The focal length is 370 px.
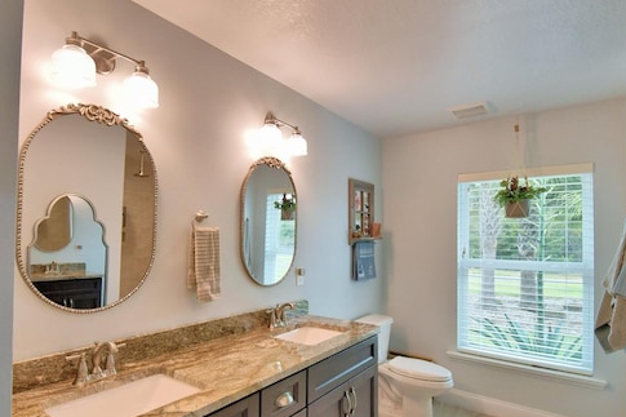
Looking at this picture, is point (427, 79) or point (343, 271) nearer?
point (427, 79)

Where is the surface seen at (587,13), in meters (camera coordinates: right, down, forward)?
(1.22, -0.86, 1.85)

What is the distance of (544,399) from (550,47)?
2499 mm

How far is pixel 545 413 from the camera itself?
2.91 metres

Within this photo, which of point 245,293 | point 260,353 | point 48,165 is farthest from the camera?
point 245,293

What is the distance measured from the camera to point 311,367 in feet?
5.34

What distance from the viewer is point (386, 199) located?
374 centimetres

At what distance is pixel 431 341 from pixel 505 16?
2604mm

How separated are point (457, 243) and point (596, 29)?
1.82 metres

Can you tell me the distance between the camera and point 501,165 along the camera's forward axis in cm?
324

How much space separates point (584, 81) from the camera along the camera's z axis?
258 cm

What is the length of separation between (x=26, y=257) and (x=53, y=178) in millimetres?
299

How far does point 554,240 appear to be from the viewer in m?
3.06

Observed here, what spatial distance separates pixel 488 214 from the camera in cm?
331

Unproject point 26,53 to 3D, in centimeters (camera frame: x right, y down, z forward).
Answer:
(-99, -54, 123)

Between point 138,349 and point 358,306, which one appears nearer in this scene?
point 138,349

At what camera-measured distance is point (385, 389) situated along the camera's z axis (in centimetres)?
297

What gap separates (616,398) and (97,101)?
3.70m

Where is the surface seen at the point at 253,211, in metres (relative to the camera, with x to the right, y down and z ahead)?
(-0.36, 0.02, 2.18)

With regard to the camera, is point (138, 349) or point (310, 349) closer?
point (138, 349)

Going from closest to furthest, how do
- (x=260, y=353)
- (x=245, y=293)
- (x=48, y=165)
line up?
(x=48, y=165) < (x=260, y=353) < (x=245, y=293)

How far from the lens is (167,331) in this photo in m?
1.61

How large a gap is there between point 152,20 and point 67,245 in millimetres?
1080
